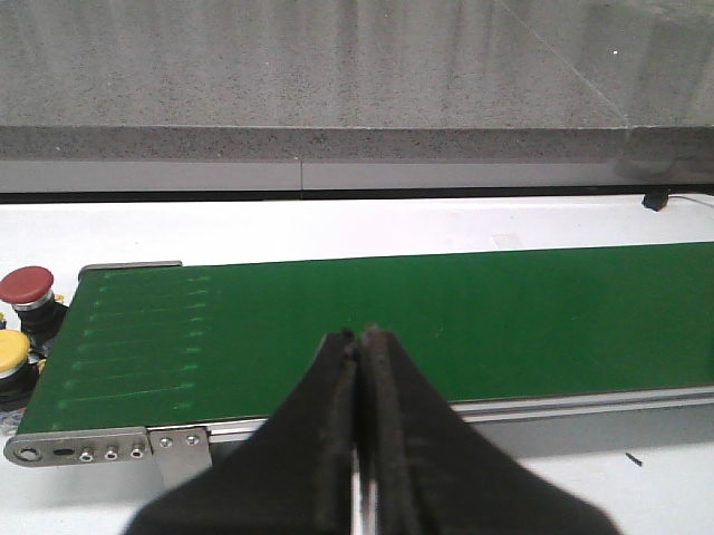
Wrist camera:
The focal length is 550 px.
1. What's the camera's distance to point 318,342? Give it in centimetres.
38.6 centimetres
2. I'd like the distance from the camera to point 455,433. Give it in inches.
3.0 inches
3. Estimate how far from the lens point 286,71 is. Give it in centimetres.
70.2 centimetres
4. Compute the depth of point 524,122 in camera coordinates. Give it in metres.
0.613 metres
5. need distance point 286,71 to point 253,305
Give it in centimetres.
39.4 centimetres
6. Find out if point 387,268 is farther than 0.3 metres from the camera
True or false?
True
